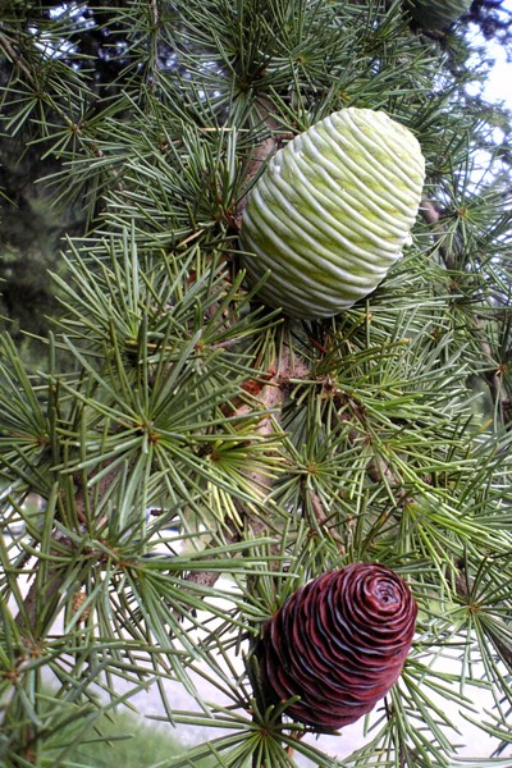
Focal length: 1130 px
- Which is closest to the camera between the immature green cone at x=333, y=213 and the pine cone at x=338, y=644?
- The pine cone.
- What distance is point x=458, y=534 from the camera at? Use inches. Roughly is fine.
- 19 in.
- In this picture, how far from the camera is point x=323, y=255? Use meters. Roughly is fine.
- 0.48 m.
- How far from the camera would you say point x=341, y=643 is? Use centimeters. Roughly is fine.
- 40 cm.
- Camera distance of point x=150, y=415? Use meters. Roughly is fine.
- 0.41 m.
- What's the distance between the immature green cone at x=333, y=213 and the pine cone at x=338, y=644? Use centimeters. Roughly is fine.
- 18 cm.
